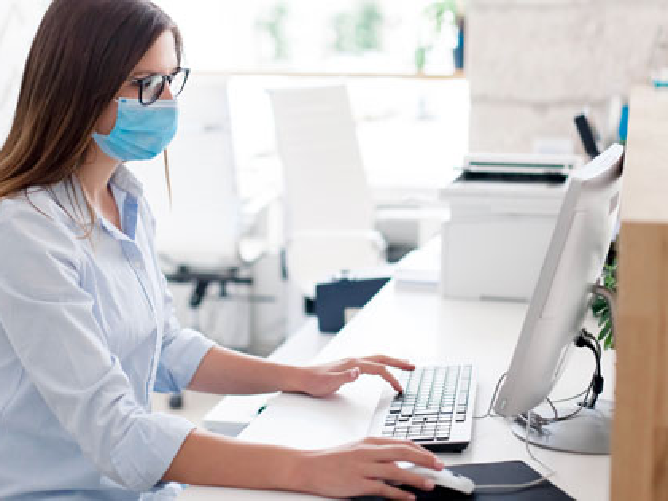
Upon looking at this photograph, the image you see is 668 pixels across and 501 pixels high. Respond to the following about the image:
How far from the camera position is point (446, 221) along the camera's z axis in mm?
2256

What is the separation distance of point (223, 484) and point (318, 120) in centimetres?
269

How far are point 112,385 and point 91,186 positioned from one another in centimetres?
38

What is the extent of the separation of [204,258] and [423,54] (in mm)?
1336

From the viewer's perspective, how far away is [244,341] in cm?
430

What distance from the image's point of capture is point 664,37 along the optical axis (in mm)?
3664

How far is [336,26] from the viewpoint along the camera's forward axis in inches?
194

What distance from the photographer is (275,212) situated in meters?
4.20

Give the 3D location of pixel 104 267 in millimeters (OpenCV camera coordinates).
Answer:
(-339, 26, 1457)

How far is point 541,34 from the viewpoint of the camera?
374 cm

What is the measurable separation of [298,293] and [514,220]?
82.5 inches

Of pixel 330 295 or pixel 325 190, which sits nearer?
pixel 330 295

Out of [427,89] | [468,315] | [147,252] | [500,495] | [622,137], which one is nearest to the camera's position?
[500,495]

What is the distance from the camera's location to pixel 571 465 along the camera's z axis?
4.51 feet

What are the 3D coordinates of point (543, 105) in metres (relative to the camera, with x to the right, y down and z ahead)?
(0.79, -0.55, 3.79)

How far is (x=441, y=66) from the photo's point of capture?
450 centimetres

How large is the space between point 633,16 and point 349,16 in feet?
5.35

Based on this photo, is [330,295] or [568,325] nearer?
[568,325]

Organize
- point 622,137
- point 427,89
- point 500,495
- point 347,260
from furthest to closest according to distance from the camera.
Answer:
point 427,89 → point 347,260 → point 622,137 → point 500,495

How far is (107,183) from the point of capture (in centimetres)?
163

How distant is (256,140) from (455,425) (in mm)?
3407

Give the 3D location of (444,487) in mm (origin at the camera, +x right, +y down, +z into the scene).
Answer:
(138, 295, 1247)

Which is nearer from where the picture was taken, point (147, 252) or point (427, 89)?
point (147, 252)
